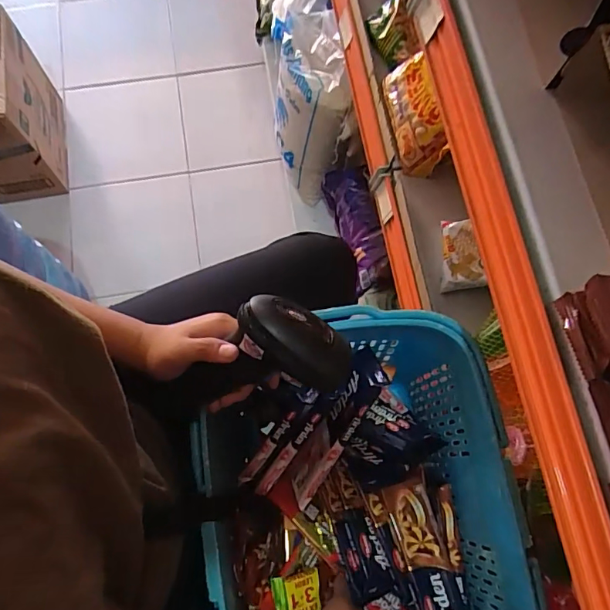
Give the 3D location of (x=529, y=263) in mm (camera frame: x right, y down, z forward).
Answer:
(156, -26, 331)

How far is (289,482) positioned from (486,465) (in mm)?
210

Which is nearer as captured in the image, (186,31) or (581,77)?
(581,77)

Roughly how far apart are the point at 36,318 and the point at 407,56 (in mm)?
605

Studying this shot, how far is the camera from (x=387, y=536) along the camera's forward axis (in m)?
0.488

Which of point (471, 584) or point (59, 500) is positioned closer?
point (59, 500)

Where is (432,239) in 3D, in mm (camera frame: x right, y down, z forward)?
(162, -78, 611)

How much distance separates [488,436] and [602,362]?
0.632 ft

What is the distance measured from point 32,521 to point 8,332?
90 millimetres

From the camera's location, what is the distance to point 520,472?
0.447 metres

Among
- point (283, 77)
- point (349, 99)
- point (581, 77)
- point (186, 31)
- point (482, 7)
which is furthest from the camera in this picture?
point (186, 31)

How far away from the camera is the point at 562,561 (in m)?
0.416

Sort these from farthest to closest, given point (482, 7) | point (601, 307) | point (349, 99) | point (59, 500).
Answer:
1. point (349, 99)
2. point (482, 7)
3. point (601, 307)
4. point (59, 500)

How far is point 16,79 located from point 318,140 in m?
0.690

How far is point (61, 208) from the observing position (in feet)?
4.125

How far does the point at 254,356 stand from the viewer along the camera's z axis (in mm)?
359

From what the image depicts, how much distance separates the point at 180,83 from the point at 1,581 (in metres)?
1.462

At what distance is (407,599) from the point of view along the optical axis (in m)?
0.462

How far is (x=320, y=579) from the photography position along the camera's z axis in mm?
483

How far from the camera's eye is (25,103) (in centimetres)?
110.3

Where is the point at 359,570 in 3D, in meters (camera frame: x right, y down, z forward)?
(0.059, 0.285, 0.467)

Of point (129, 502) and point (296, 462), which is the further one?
point (296, 462)

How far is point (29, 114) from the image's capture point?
1.112 m
